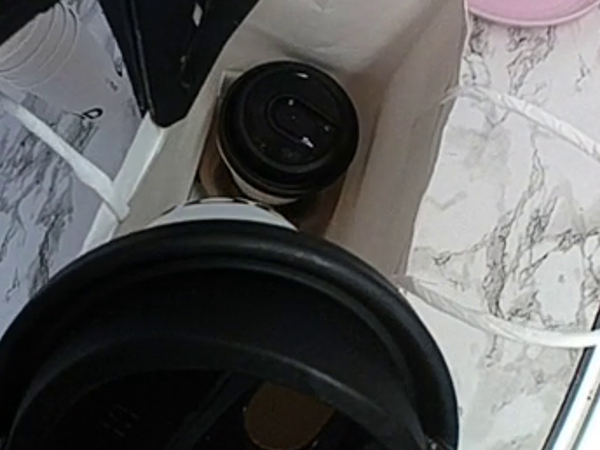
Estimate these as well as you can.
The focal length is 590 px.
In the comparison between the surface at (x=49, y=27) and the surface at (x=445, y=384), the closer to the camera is the surface at (x=445, y=384).
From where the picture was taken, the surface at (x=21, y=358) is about 3.4 inches away.
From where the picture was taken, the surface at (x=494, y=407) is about 16.1 inches away.
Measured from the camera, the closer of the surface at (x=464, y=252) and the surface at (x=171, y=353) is the surface at (x=171, y=353).
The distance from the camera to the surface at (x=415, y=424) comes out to 3.2 inches.
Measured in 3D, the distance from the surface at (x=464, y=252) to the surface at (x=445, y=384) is 14.2 inches.
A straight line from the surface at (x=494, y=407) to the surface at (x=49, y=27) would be 17.7 inches long.
